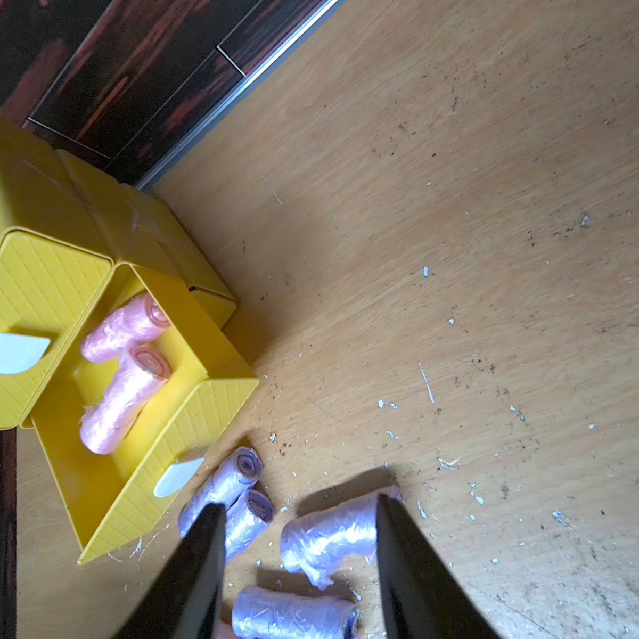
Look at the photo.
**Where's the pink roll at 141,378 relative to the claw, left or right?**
left

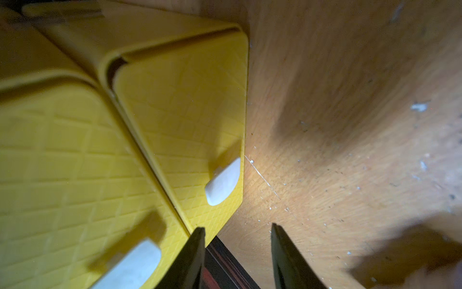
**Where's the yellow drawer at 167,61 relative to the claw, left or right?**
left

